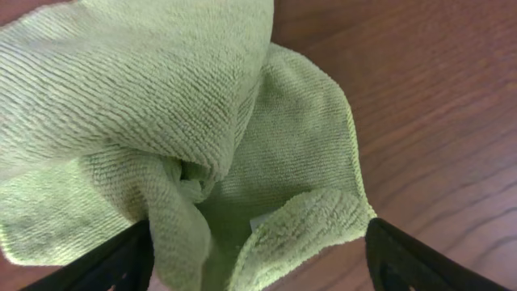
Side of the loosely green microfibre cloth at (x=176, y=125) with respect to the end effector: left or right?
Left, as far as I can tell.
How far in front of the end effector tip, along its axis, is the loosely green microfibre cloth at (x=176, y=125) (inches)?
That'd be 0.6 inches.
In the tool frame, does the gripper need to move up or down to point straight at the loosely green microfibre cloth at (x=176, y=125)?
The gripper should go up.
